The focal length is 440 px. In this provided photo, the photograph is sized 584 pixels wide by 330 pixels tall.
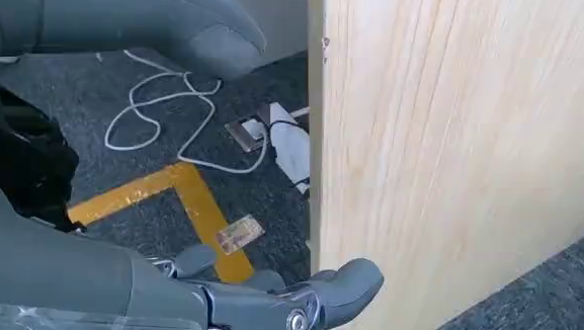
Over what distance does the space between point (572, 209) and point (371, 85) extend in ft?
2.042

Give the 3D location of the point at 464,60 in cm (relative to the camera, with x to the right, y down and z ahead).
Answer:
(12.5, -7.7, 32.6)

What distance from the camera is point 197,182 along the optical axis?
1.023 meters

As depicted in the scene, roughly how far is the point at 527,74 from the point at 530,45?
0.035 metres

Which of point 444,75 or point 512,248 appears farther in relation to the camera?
point 512,248

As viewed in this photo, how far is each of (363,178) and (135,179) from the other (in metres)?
0.796

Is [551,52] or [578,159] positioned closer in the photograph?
[551,52]

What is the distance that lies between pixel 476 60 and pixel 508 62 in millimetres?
44

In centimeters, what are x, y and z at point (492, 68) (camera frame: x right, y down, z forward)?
(15.7, -7.6, 35.2)

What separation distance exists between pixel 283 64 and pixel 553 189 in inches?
34.78

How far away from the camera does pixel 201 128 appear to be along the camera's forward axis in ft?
3.746

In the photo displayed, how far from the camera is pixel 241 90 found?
1.251 m

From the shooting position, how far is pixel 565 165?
0.584 meters

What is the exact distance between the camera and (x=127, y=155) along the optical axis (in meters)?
1.073

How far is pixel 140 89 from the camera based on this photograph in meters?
1.247

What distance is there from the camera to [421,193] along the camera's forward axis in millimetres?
427

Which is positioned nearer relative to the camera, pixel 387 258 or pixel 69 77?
pixel 387 258

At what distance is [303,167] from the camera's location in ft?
3.069

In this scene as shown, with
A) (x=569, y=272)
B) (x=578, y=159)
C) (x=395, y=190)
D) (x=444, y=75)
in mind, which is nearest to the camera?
(x=444, y=75)

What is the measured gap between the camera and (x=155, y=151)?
1085 millimetres

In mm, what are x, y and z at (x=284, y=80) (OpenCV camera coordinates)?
(-23, -250, 1290)

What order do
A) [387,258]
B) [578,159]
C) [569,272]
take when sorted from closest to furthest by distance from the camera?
[387,258] → [578,159] → [569,272]

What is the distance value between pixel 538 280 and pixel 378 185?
26.12 inches
